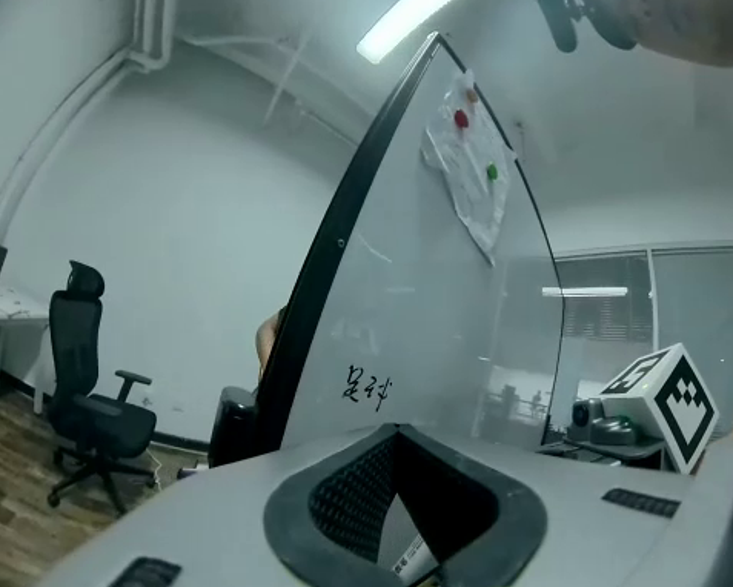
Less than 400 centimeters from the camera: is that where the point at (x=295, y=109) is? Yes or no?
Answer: Yes.
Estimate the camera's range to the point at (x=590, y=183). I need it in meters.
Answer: ~1.453 meters.
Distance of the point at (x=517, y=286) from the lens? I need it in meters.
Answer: ~0.399 meters.
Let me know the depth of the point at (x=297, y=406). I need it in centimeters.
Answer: ~13.8 centimeters.
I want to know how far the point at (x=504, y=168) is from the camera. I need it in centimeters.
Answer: ~37.9 centimeters.
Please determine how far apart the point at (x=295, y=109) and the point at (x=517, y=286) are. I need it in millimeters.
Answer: ~2692 millimeters.
